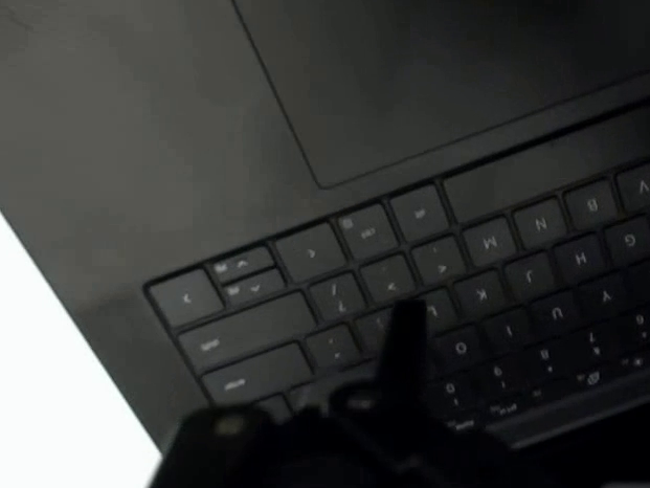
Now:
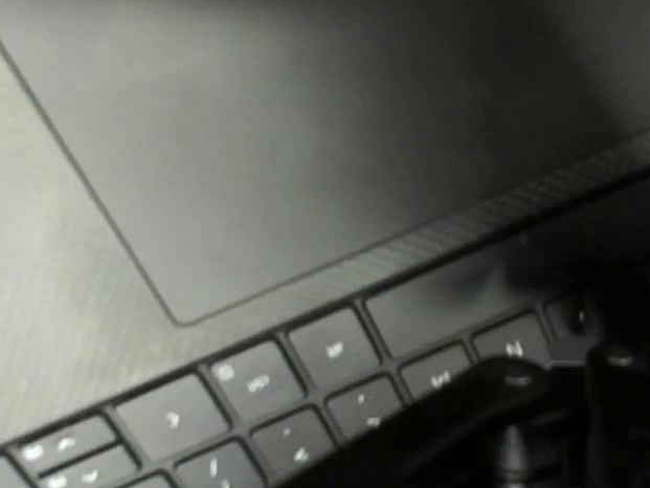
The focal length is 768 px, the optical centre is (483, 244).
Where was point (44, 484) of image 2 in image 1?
[225, 290]
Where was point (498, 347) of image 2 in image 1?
[530, 221]
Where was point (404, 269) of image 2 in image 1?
[470, 161]
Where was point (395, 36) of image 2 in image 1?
[476, 1]
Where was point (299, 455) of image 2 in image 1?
[391, 286]
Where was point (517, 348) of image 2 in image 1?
[543, 223]
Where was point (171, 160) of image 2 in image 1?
[326, 76]
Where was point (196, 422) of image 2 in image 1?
[325, 257]
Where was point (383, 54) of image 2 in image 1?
[468, 13]
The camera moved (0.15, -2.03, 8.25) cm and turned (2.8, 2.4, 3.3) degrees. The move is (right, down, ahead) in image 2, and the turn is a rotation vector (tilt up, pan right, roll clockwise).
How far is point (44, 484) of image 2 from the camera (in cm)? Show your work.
In image 1: (225, 290)
Lens distortion: small
With the camera's turn undone = (225, 290) rotated by (-2.8, -2.4, -3.3) degrees = (192, 345)
Parallax in x = 192 - 44 = 148 px
Pixels from centre = 192 - 483 = -291 px
Depth = (focal length × move right - pixels from centre × move ahead) / parallax = (768 × 0.15 - (-291) × 8.25) / 148 = (115.2 - (-2400.75)) / 148 = 2515.95 / 148 = 17.0 cm
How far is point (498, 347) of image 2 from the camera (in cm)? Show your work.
In image 1: (530, 221)
Lens distortion: small
With the camera's turn undone = (530, 221) rotated by (-2.8, -2.4, -3.3) degrees = (497, 257)
Parallax in y = 257 - 347 = -90 px
Pixels from centre = 257 - 244 = 13 px
Depth = (focal length × move down - pixels from centre × move ahead) / parallax = (768 × (-2.03) - 13 × 8.25) / (-90) = (-1559.04 - 107.25) / (-90) = -1666.29 / (-90) = 18.5 cm
